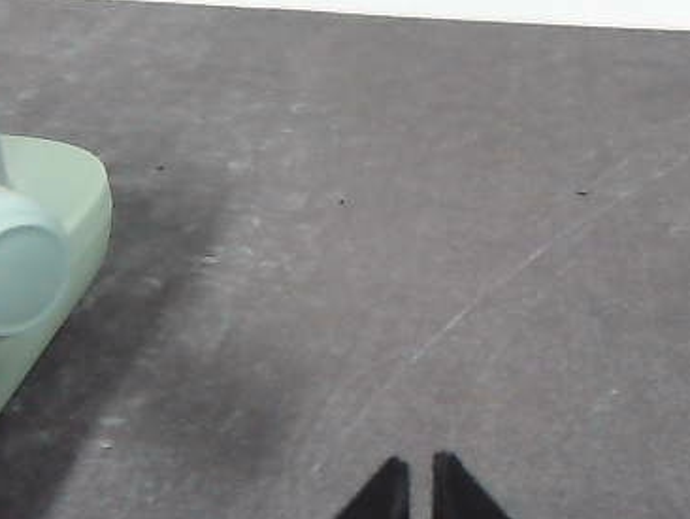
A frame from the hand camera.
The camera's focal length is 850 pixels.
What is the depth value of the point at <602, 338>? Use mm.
333 mm

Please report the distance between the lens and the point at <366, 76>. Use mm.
574 mm

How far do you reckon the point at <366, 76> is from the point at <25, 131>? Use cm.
21.3 cm

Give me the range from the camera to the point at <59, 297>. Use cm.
19.2 cm

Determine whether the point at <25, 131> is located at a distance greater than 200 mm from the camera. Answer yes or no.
yes

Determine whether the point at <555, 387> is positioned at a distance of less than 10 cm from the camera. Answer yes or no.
no

